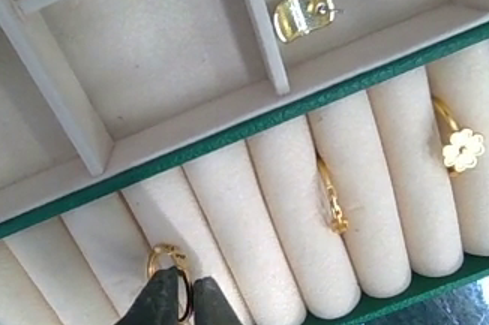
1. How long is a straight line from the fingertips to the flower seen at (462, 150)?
Estimated at 7.3 centimeters.
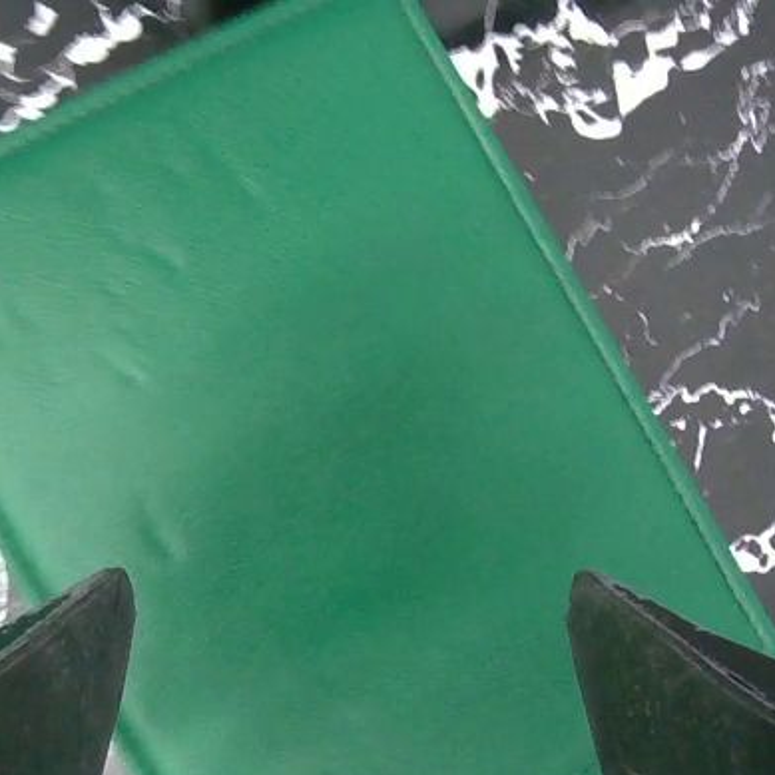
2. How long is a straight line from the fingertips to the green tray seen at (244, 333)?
Estimated at 8.5 centimeters.
